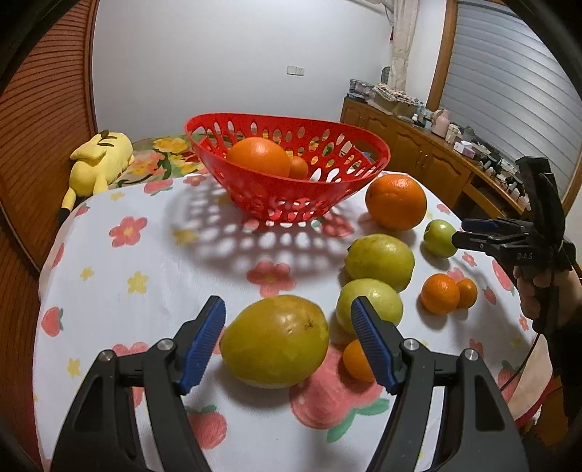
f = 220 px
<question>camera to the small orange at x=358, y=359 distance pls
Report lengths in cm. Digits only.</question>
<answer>13.7</answer>
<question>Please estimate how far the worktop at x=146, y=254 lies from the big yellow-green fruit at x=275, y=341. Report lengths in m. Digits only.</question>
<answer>0.174</answer>
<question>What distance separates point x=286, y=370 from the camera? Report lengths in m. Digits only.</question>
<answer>0.111</answer>
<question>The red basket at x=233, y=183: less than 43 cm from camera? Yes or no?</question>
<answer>yes</answer>
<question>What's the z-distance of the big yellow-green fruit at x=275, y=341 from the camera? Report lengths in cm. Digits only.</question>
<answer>11.1</answer>
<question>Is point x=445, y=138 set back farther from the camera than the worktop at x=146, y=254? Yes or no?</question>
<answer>yes</answer>
